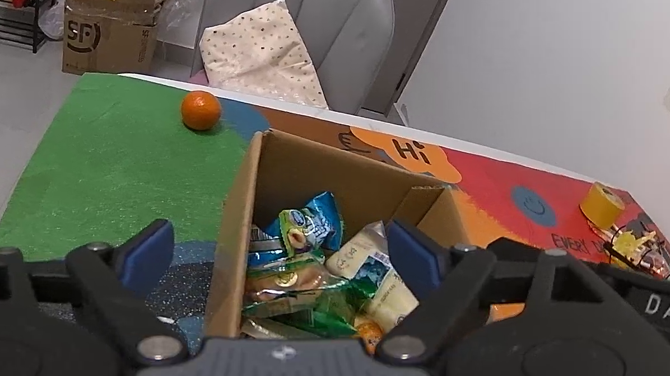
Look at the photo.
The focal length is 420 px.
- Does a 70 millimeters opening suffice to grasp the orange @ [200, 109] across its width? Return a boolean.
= True
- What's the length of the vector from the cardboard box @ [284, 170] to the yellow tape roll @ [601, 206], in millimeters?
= 609
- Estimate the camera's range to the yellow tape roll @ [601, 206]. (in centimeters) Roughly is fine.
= 55
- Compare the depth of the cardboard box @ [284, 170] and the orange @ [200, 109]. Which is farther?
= orange
